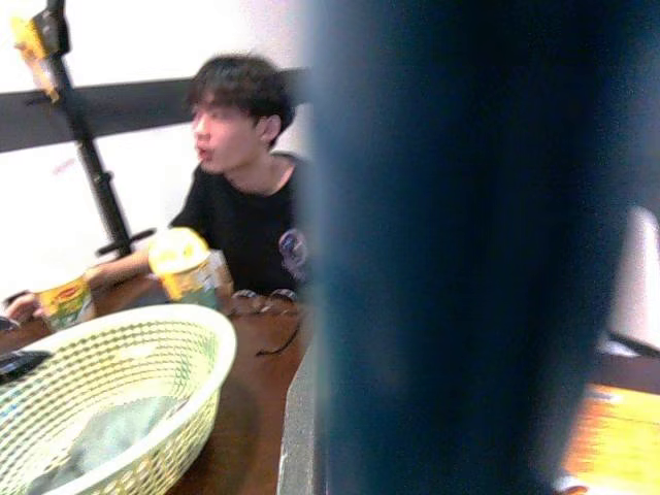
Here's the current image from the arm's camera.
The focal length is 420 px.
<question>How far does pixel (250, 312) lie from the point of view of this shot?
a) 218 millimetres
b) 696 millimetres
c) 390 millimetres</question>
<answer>b) 696 millimetres</answer>
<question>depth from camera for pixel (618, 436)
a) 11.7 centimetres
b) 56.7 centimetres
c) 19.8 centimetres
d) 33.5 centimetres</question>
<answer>d) 33.5 centimetres</answer>
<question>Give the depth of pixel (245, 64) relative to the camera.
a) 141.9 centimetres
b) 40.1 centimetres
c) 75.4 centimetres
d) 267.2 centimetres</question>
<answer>c) 75.4 centimetres</answer>
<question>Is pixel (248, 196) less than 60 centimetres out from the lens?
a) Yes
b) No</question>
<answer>b) No</answer>
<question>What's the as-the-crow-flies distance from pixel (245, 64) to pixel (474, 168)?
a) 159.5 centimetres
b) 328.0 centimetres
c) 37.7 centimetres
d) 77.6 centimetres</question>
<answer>d) 77.6 centimetres</answer>
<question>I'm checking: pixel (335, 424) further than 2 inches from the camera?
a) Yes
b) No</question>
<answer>a) Yes</answer>
